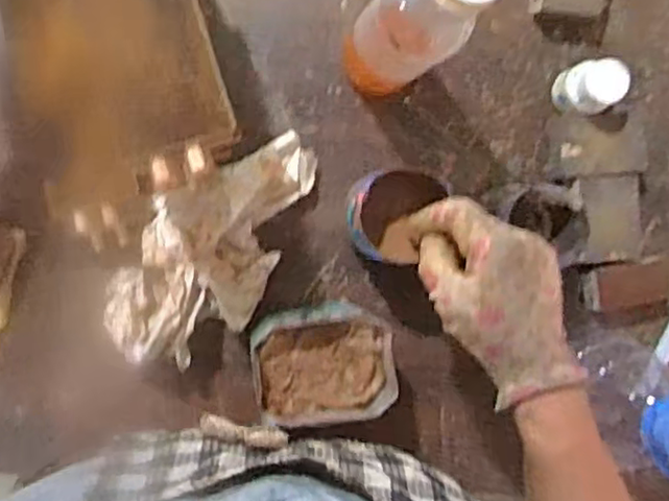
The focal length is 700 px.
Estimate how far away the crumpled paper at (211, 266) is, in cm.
54.3
